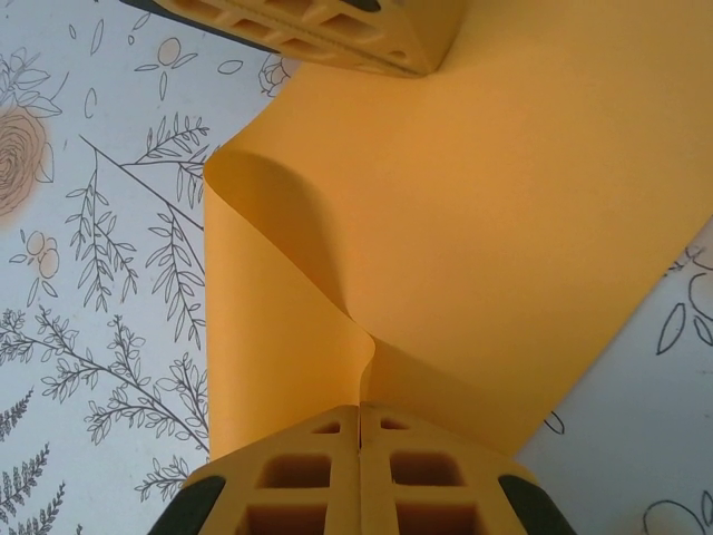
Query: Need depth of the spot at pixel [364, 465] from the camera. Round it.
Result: 7 cm
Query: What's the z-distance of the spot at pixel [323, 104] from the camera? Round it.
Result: 11 cm
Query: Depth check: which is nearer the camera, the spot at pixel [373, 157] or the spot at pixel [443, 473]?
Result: the spot at pixel [443, 473]
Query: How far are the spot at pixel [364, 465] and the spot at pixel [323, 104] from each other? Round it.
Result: 8 cm
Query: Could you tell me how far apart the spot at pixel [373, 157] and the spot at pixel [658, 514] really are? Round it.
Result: 9 cm
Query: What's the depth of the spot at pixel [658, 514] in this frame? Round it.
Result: 8 cm
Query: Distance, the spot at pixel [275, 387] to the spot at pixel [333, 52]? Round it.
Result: 7 cm
